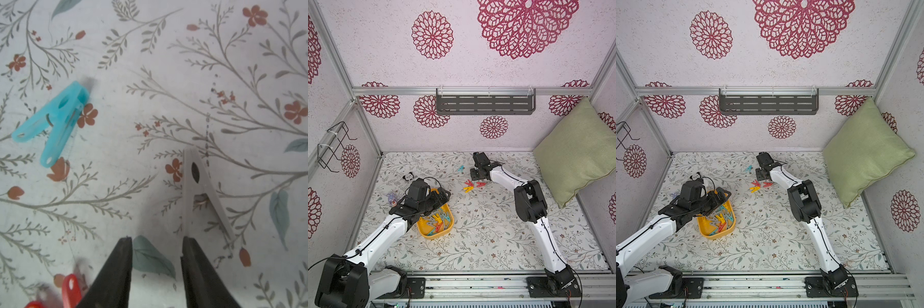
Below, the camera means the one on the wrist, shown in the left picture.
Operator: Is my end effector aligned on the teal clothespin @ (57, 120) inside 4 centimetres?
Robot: No.
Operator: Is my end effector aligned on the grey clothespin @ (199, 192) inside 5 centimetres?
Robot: Yes.
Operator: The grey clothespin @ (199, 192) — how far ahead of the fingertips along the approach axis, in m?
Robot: 0.028 metres.
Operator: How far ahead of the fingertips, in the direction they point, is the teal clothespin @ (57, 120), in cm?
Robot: 4.6 centimetres.
